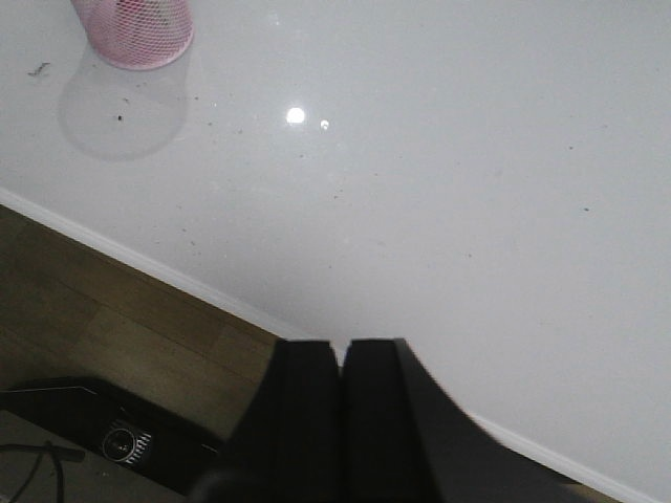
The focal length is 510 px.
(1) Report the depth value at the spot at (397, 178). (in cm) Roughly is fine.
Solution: The distance from the camera to the spot at (397, 178) is 39cm.
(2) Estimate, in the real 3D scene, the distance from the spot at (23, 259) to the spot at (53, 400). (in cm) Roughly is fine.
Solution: The estimated distance from the spot at (53, 400) to the spot at (23, 259) is 31cm.
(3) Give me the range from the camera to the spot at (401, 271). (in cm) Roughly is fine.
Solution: The spot at (401, 271) is at a depth of 36cm.
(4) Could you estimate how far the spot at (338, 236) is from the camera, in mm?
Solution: The z-distance from the camera to the spot at (338, 236) is 365mm.
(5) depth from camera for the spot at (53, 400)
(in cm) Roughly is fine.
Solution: Measured from the camera, the spot at (53, 400) is 101cm away.
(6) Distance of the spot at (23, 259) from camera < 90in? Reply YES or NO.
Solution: YES
